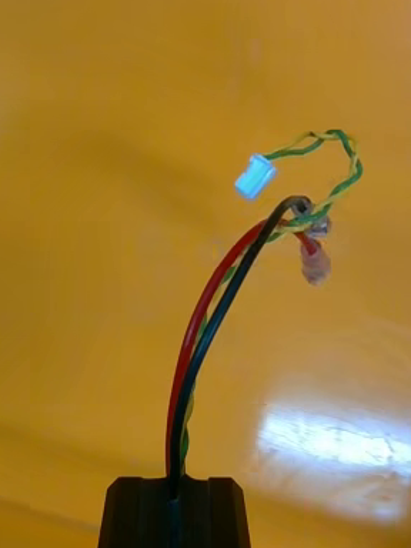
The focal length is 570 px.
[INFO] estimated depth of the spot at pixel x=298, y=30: 0.16 meters
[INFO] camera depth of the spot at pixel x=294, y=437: 0.23 meters
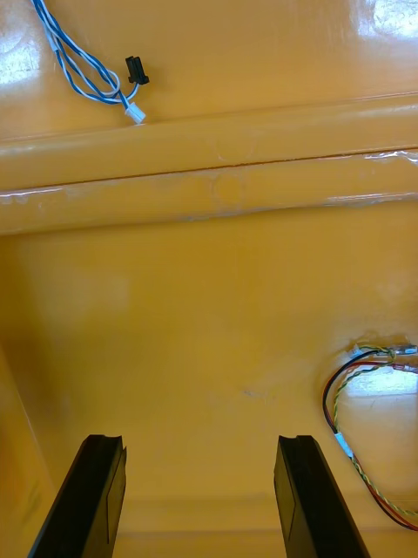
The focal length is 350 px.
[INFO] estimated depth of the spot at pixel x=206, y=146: 0.17 meters
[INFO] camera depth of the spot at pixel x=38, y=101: 0.17 meters
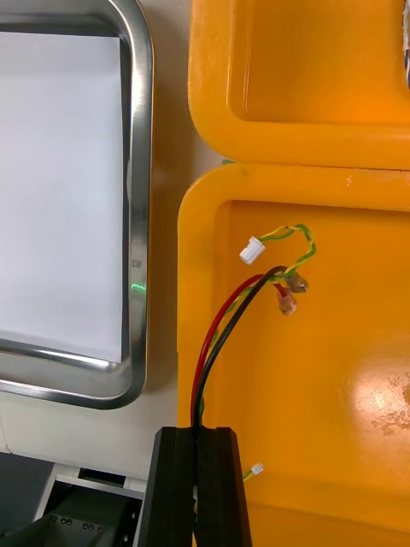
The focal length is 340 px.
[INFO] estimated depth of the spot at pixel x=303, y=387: 0.24 meters
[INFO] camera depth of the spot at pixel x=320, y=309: 0.22 meters
